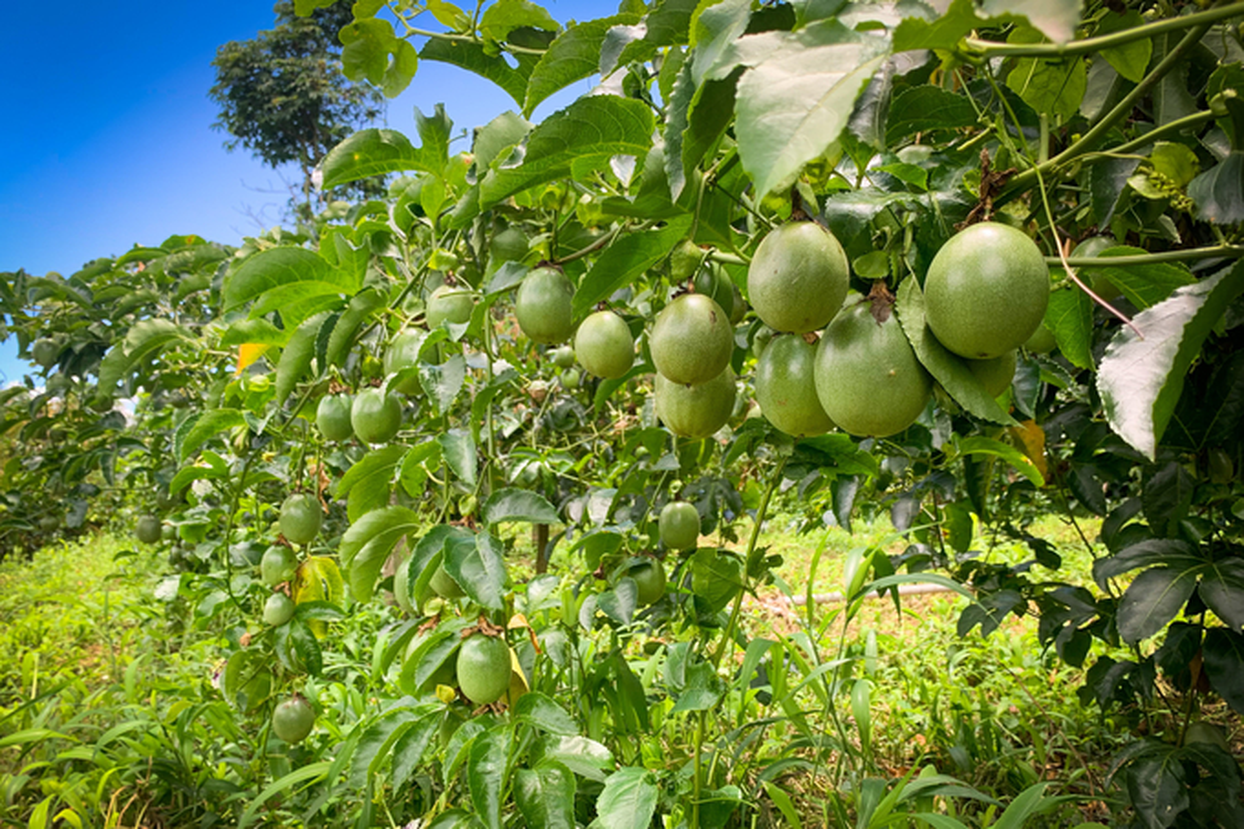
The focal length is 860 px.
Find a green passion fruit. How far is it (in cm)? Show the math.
Location: (869, 374)
Opposite edges: (847, 299), (891, 434)
Size in the image = √((891 − 847)² + (434 − 299)²) = 142 px
True size ≈ 6.8 cm
Distance from the camera = focal length × true size ÷ size in the image = 860 × 6.8 ÷ 142 = 41.2 cm
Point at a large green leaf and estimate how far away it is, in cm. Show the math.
Location: (575, 145)
Opposite edges: (482, 191), (648, 108)
Size in the image = √((648 − 482)² + (191 − 108)²) = 186 px
True size ≈ 10.4 cm
Distance from the camera = focal length × true size ÷ size in the image = 860 × 10.4 ÷ 186 = 48.1 cm
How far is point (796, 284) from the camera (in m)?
0.41
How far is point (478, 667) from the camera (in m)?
0.63
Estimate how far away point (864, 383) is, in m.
0.41
